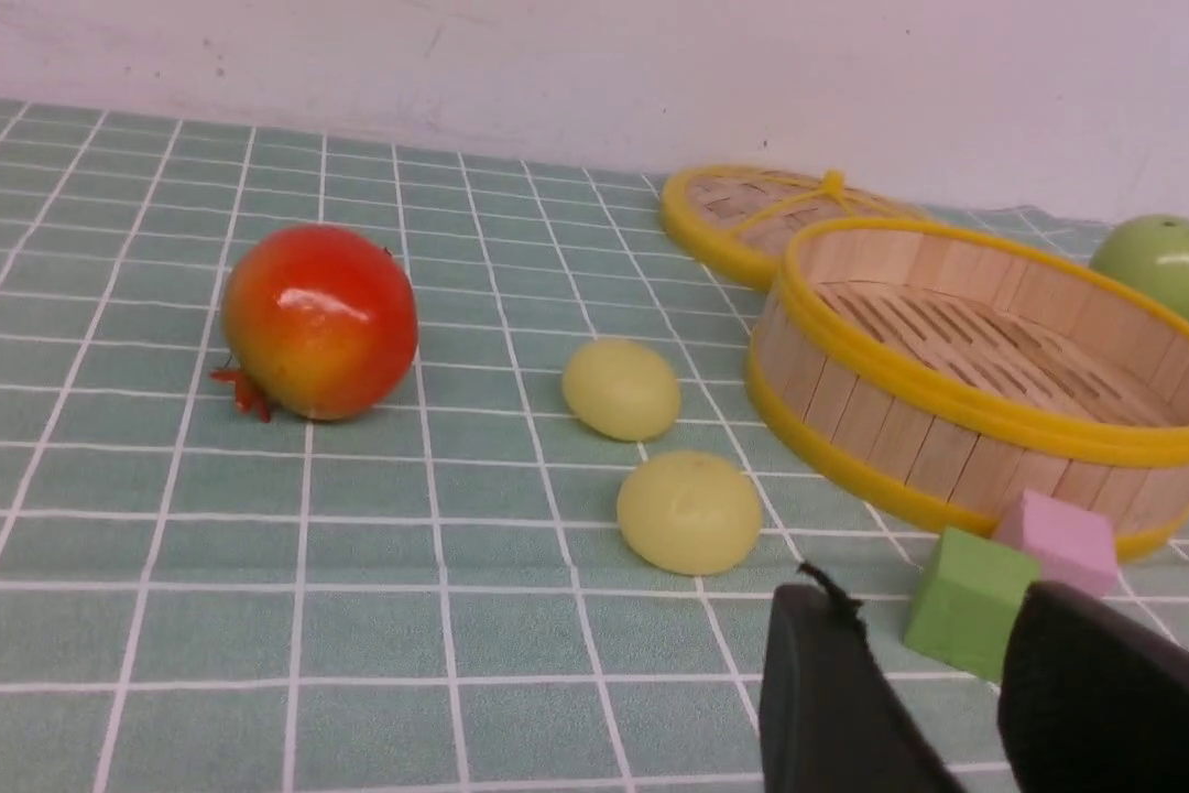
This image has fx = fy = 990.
### Does a 40 mm opening suffice to grasp the yellow bun at column 621, row 392 across its width?
no

### Which is nearest the camera out of the yellow bun at column 621, row 392 and the basket at column 1033, row 348?
the yellow bun

